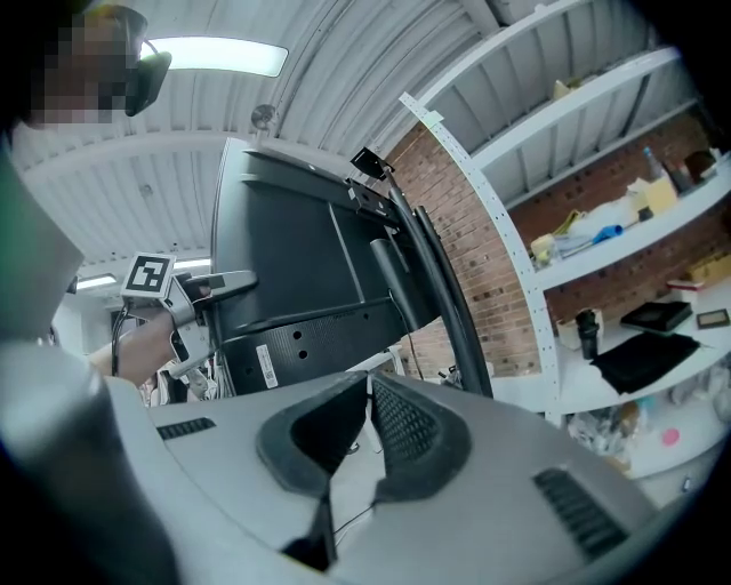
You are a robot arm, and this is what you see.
does the surface at column 497, row 153 sit further than 200 millimeters away from the lens
Reply YES or NO.

YES

What's the z-distance of the surface at column 486, row 299 from the camera?

1030 millimeters

Of the surface at column 425, row 371 and the surface at column 519, row 269, which has the smaller depth?

the surface at column 519, row 269

Estimate how far from the lens the surface at column 410, row 131 is.

1206 millimeters

distance camera the surface at column 442, row 224

1190 millimeters

